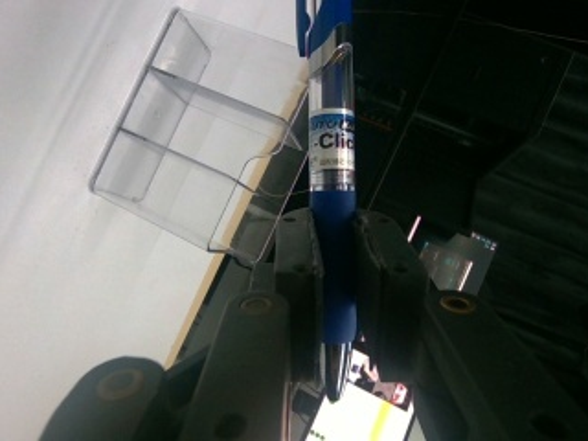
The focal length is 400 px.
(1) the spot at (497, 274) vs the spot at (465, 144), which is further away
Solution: The spot at (497, 274)
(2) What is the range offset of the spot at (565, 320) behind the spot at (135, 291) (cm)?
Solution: 205.2cm
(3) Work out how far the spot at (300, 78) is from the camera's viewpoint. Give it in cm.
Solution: 22.2cm
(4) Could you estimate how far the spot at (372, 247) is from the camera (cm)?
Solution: 8.8cm
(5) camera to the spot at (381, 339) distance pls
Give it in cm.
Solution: 7.9cm
